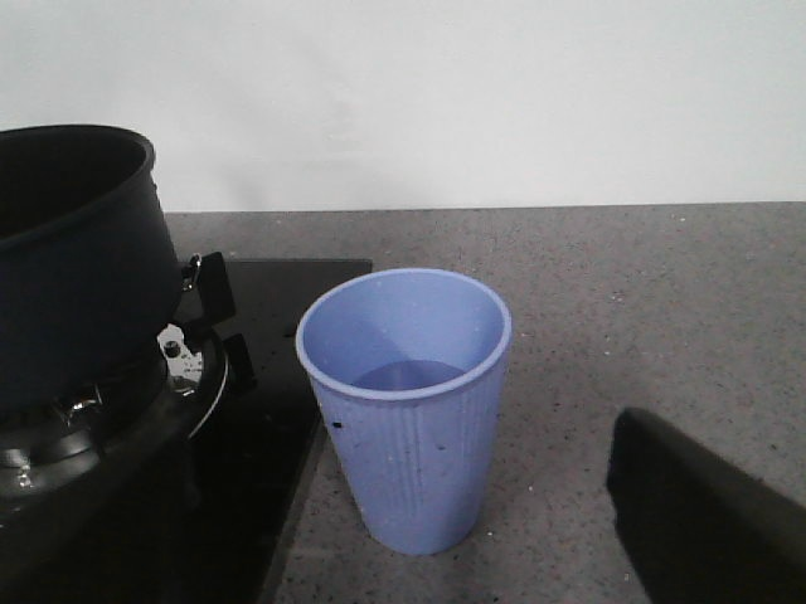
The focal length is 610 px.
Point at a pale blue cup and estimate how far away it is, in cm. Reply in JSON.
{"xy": [411, 403], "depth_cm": 20.5}
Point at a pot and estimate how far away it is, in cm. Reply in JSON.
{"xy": [69, 258], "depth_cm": 25.5}
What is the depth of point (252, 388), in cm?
36.7
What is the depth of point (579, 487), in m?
0.294
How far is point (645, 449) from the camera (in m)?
0.101
